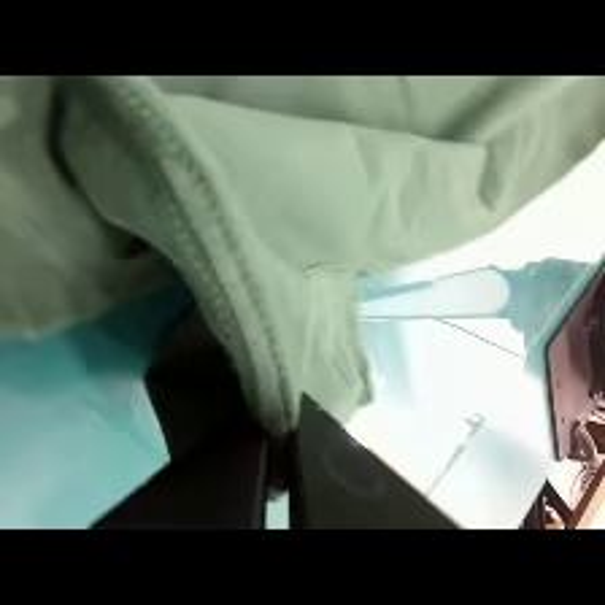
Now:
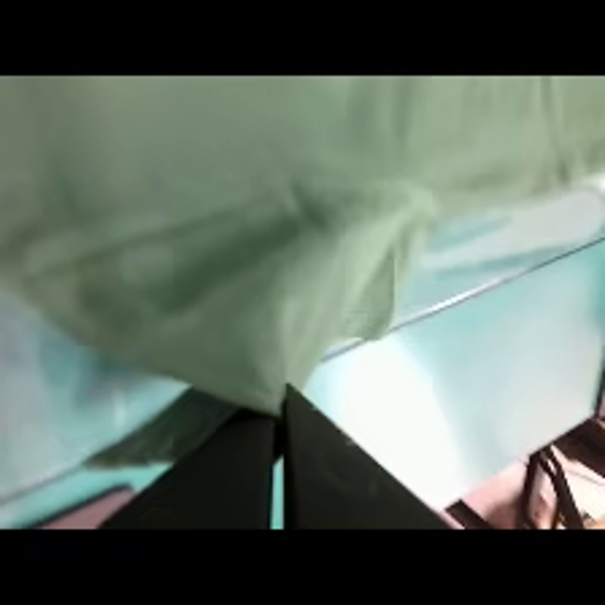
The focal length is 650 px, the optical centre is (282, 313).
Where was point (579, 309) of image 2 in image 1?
[530, 417]
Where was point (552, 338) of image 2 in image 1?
[518, 452]
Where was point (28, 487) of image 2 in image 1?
out of view
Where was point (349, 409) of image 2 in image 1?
out of view
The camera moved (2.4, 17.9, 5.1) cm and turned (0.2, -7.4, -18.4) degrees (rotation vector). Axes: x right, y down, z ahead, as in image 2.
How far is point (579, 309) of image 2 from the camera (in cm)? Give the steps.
Match in image 1: (530, 417)
Lens distortion: small
Corrected for the turn = (530, 417) rotated by (-0.2, 7.4, 18.4) degrees = (581, 516)
Disparity in y = 516 - 309 = 207 px
Pixels from centre = 516 - 313 = 203 px
Depth = (focal length * move down - pixels from centre * move ahead) / disparity = (650 * 17.9 - 203 * 5.1) / 207 = (11635 - 1035.3) / 207 = 10599.7 / 207 = 51.2 cm
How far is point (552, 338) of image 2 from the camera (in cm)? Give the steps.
Match in image 1: (518, 452)
Lens distortion: small
Corrected for the turn = (518, 452) rotated by (-0.2, 7.4, 18.4) degrees = (556, 547)
Disparity in y = 547 - 338 = 209 px
Pixels from centre = 547 - 313 = 234 px
Depth = (focal length * move down - pixels from centre * move ahead) / disparity = (650 * 17.9 - 234 * 5.1) / 209 = (11635 - 1193.4) / 209 = 10441.6 / 209 = 50.0 cm
